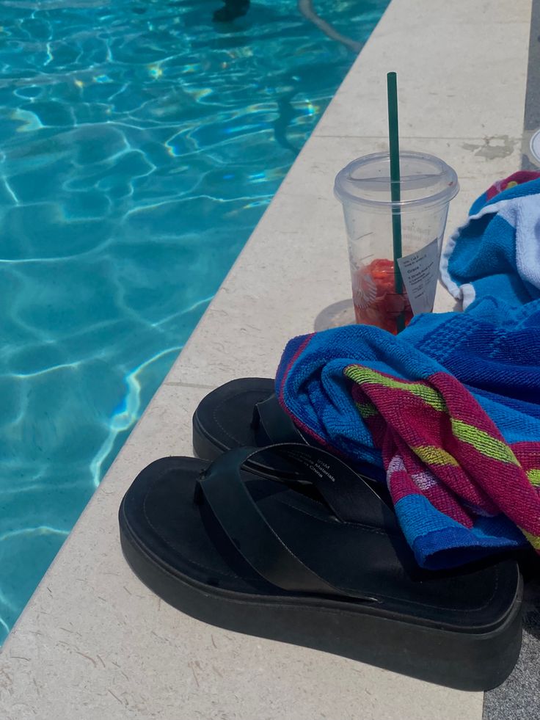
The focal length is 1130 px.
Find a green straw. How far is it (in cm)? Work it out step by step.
Location: (395, 180)
Opposite edges: (390, 73), (399, 330)
Size in pixels = √((399 - 390)² + (330 - 73)²) = 257 px
True size ≈ 19.3 cm
Depth = focal length · true size / size in pixels = 1130 · 19.3 / 257 = 84.9 cm
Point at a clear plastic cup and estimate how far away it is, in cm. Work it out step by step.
Location: (376, 235)
Opposite edges: (389, 331), (401, 152)
Size in pixels = √((401 - 389)² + (331 - 152)²) = 179 px
True size ≈ 14.0 cm
Depth = focal length · true size / size in pixels = 1130 · 14.0 / 179 = 88.4 cm
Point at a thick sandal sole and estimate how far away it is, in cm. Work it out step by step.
Location: (340, 626)
Opposite edges: (125, 558), (513, 667)
Size in pixels = √((513 - 125)² + (667 - 558)²) = 403 px
True size ≈ 26.0 cm
Depth = focal length · true size / size in pixels = 1130 · 26.0 / 403 = 72.9 cm
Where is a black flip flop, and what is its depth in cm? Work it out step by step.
Location: (315, 568)
Opposite edges: (125, 497), (518, 644)
Size in pixels = √((518 - 125)² + (644 - 497)²) = 420 px
True size ≈ 27.6 cm
Depth = focal length · true size / size in pixels = 1130 · 27.6 / 420 = 74.3 cm
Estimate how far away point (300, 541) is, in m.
0.756
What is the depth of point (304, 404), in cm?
80.1
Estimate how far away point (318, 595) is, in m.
0.730
